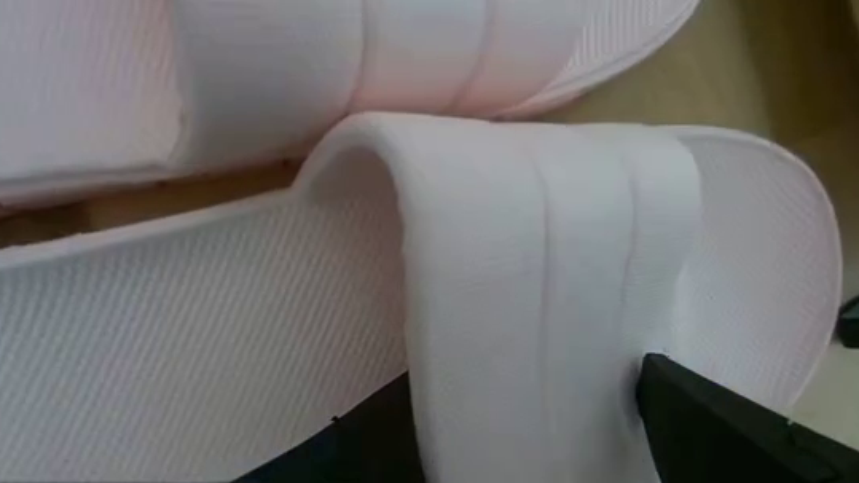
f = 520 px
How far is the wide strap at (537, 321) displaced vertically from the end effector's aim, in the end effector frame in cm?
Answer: Up by 2 cm
